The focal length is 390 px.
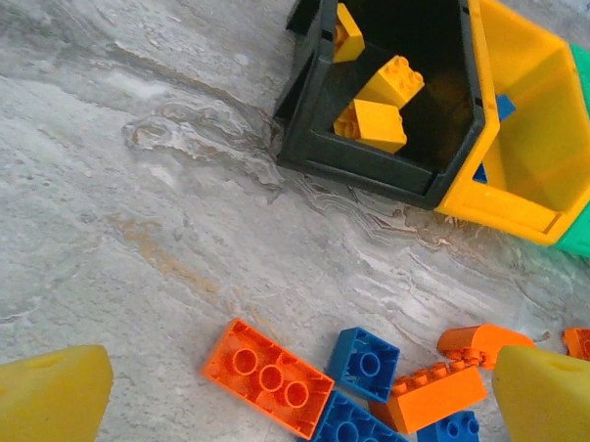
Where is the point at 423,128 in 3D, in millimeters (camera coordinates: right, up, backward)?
(98, 70, -292)

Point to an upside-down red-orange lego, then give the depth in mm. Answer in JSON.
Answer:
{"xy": [269, 376], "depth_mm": 199}

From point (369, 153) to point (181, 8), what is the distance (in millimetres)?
177

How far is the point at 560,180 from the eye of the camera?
1.008 feet

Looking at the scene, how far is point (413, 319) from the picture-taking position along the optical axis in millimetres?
266

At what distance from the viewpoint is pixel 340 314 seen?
245 millimetres

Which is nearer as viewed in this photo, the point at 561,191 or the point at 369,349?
the point at 369,349

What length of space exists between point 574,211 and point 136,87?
33.2 centimetres

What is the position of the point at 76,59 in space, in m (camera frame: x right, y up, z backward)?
(-0.134, 0.100, -0.235)

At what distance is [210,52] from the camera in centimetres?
27.8

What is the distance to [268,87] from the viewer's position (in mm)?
287

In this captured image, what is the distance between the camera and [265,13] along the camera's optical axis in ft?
1.03

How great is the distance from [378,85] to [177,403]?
24.8 cm

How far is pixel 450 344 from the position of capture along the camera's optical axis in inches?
10.08

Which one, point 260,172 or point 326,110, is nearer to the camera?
point 260,172

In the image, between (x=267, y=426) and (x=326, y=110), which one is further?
(x=326, y=110)

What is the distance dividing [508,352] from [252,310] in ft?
0.52

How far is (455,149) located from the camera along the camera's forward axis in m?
0.25
